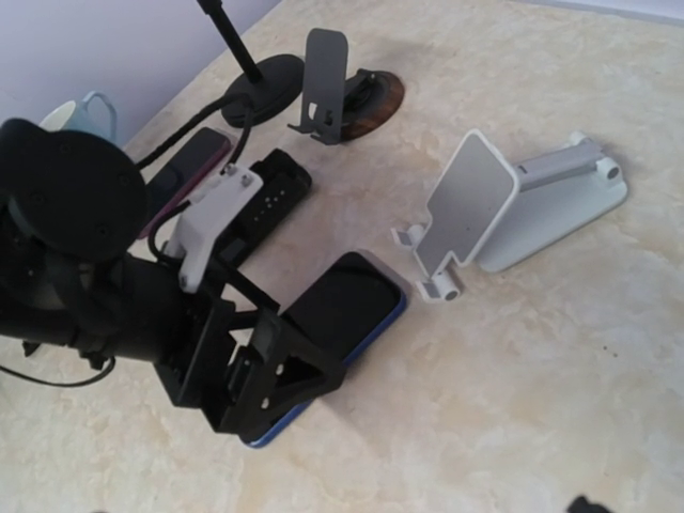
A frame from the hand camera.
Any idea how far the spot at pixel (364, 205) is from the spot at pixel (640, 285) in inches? 8.6
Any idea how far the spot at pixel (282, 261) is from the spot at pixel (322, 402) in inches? 5.3
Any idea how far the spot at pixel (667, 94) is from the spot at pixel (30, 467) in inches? 24.1
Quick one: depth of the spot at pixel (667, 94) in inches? 14.1
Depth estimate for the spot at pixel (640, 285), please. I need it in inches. 11.5
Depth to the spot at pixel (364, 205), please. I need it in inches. 17.1
